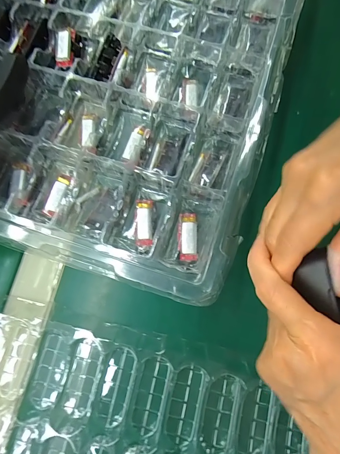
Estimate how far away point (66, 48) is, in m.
0.282
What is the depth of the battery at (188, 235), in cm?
26.6
